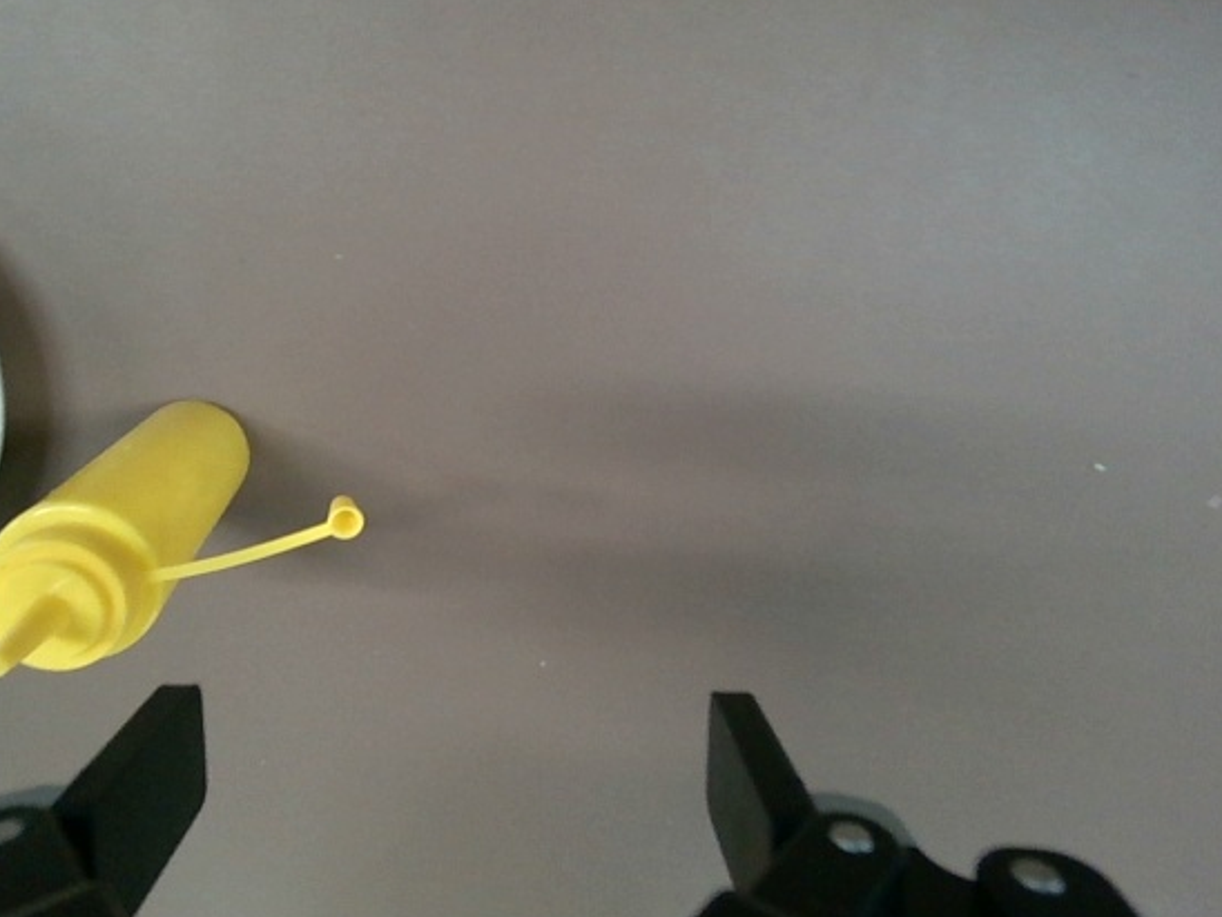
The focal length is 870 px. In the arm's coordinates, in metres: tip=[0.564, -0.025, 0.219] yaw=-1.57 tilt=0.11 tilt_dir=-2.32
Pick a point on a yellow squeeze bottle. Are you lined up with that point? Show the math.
Yellow squeeze bottle: pixel (85, 570)
Spot straight below the gripper: (449, 439)
Gap right in the picture ≈ -0.098 m
Gap up in the picture ≈ 0.002 m
Picture right, in the arm's axes = (cos(yaw), sin(yaw)) = (cos(-1.57), sin(-1.57)) = (0.001, -1.000)
Picture up, in the arm's axes = (-sin(yaw), cos(yaw)) = (1.000, 0.001)
Move = gap right · picture right + gap up · picture up = -0.098 · (0.001, -1.000) + 0.002 · (1.000, 0.001) = (0.002, 0.098) m
New position = tip + move = (0.564, -0.025) + (0.002, 0.098) = (0.566, 0.073) m
Length of the move = √(0.002² + 0.098²) = 0.098 m
Lined up (within 0.02 m)? 0.098 ≥ 0.02, so no
